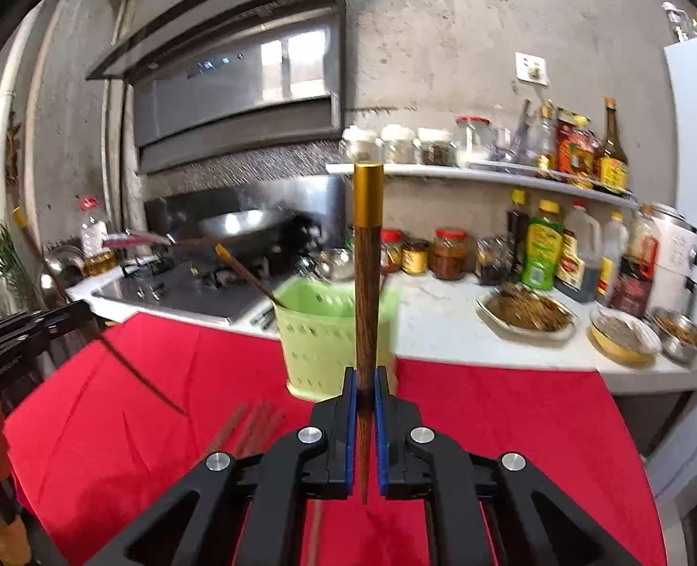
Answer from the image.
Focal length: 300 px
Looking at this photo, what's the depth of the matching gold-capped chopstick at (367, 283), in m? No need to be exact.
Its depth is about 0.08 m.
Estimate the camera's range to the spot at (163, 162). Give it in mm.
Its depth is about 915 mm.
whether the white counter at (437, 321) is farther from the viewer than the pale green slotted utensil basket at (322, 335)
yes
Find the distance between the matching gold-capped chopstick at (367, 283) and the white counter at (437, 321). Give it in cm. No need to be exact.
About 51 cm apart.
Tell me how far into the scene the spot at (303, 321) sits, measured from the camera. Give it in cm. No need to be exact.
Roughly 32 cm.
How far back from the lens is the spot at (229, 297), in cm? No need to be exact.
About 66 cm from the camera.
